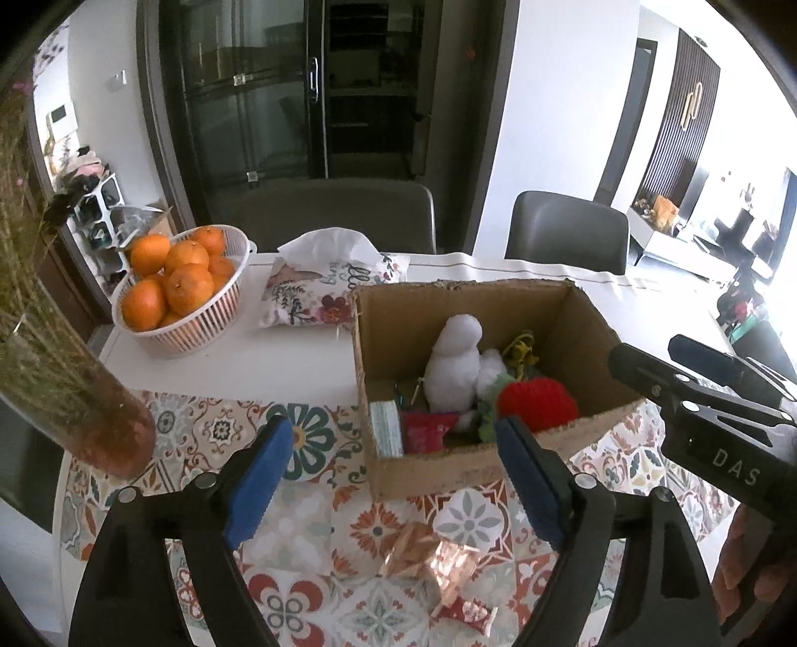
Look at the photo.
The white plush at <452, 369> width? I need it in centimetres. 5.1 centimetres
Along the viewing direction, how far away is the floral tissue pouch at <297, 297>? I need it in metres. 0.385 metres
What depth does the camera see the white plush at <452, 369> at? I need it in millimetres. 295 millimetres
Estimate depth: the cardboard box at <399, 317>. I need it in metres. 0.282 metres
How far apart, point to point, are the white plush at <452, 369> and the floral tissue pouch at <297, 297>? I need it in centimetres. 22.1 centimetres
